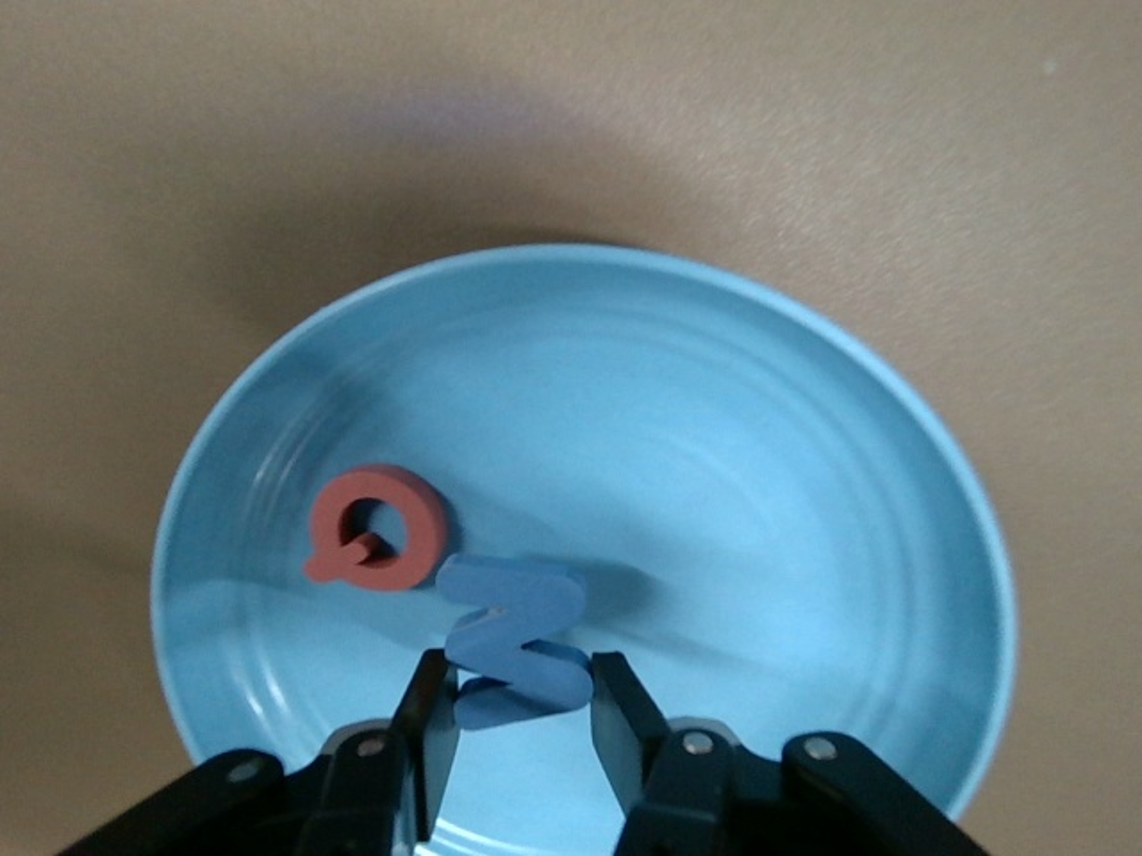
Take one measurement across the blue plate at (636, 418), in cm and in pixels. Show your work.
True size ≈ 17.6 cm
Opposite edges: (174, 487), (1002, 547)
Apparent size = sqrt((1002 - 174)^2 + (547 - 487)^2) = 830 px
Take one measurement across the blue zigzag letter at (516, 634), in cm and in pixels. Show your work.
True size ≈ 3.4 cm
Opposite edges: (506, 559), (528, 718)
Apparent size = sqrt((528 - 506)^2 + (718 - 559)^2) = 161 px
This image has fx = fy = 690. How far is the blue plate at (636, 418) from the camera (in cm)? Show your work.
Distance = focal length * true size / apparent size = 690 * 17.6 / 830 = 14.6 cm
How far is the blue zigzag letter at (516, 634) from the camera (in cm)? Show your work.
Distance = focal length * true size / apparent size = 690 * 3.4 / 161 = 14.6 cm
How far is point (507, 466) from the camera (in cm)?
16.6
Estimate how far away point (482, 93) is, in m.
0.145
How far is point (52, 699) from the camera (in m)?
0.202
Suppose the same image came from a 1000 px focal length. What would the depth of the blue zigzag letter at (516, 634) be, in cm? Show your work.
Distance = focal length * true size / apparent size = 1000 * 3.4 / 161 = 21.1 cm
